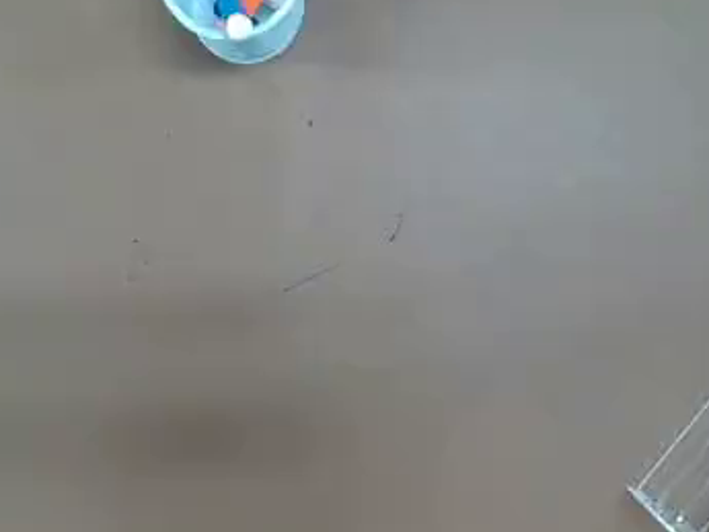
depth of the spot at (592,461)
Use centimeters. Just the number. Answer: 60.2
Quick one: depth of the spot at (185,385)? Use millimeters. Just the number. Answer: 598
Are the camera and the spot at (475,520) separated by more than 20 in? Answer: Yes.
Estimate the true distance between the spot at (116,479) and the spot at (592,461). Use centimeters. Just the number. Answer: 36.7
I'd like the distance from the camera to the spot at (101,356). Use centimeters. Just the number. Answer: 59.7
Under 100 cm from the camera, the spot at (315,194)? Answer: Yes.
